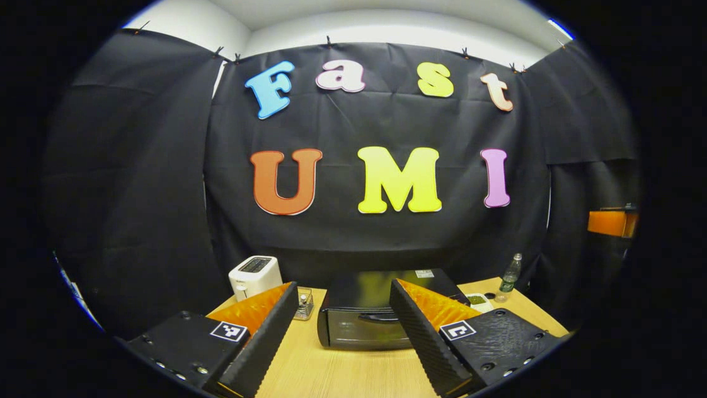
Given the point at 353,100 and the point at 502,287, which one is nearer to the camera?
the point at 502,287

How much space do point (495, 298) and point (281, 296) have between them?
69.4 centimetres

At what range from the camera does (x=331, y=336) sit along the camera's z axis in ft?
1.073

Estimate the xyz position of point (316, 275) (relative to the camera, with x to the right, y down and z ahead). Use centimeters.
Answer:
(-13.8, 33.0, 70.7)

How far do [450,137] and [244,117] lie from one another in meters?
0.882

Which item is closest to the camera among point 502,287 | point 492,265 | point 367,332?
point 367,332

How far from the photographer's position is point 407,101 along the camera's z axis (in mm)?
711

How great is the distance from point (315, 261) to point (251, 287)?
0.286 meters

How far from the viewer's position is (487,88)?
25.86 inches

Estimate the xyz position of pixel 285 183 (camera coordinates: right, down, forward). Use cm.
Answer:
(-25.4, -6.4, 72.4)

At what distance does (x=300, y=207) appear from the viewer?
2.372 ft

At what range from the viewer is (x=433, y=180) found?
28.31 inches

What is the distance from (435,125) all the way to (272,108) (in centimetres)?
67.6

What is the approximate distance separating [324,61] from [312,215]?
2.546 feet

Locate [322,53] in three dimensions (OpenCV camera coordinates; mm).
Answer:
(-139, -772, 700)

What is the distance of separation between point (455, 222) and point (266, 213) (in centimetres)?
73.0

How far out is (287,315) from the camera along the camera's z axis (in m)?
0.105

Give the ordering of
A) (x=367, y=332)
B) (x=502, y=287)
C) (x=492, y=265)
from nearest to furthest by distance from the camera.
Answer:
(x=367, y=332) < (x=502, y=287) < (x=492, y=265)

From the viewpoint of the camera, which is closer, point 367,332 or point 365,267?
point 367,332

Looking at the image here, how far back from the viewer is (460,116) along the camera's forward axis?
0.706 meters

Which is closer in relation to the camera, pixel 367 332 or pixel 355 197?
pixel 367 332

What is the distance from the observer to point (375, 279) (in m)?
0.448

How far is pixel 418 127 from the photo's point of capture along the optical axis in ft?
2.369
